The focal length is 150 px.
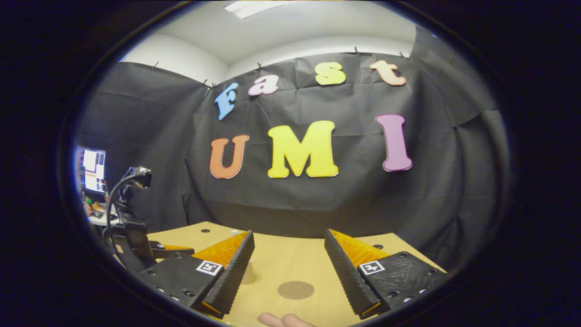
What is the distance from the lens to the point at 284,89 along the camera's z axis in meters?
0.830

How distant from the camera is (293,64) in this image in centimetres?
83.0

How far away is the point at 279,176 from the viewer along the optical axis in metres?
0.739

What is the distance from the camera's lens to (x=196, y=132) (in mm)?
984

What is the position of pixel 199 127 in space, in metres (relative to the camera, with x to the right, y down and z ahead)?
(-0.775, -0.379, 0.999)

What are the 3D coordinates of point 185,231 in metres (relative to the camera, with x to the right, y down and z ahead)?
(-0.582, 0.399, 0.555)

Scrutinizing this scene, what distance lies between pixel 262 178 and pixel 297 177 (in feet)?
0.631

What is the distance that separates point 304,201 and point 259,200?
235mm

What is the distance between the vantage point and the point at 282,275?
1.092 feet

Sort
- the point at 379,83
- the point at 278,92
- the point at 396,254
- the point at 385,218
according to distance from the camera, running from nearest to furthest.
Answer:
the point at 396,254 → the point at 385,218 → the point at 379,83 → the point at 278,92

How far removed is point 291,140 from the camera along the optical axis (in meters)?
0.748

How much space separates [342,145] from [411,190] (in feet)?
1.376

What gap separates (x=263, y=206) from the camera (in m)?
0.710

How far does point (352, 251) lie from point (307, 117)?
0.749m

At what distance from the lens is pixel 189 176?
905 millimetres

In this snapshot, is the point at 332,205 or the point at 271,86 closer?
the point at 332,205

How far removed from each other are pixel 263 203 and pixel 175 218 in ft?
2.535

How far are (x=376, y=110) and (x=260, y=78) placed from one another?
2.910 feet

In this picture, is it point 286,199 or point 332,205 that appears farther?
point 286,199

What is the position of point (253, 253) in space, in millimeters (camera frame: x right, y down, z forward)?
(-156, 399, 478)

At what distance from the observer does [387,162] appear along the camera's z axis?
0.532m

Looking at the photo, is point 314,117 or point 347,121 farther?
point 314,117

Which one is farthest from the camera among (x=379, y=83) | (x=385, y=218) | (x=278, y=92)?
(x=278, y=92)
